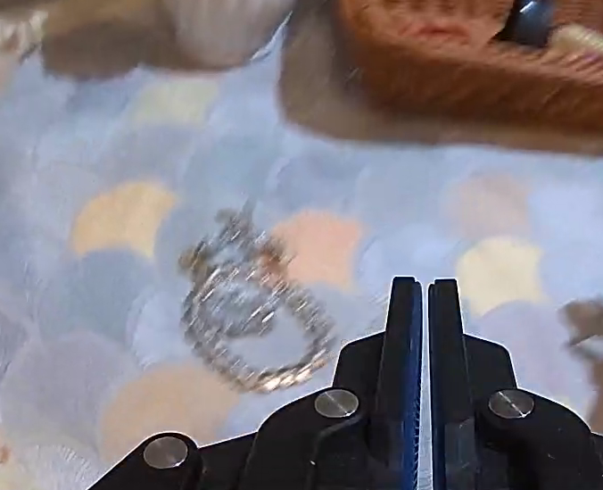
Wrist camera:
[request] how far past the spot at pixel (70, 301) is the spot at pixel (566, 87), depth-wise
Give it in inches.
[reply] 2.5 in
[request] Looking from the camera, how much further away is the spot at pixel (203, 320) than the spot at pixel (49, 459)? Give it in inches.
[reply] 1.9 in
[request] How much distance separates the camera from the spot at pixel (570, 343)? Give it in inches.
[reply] 9.2 in
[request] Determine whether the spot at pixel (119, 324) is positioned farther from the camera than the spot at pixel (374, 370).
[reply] yes
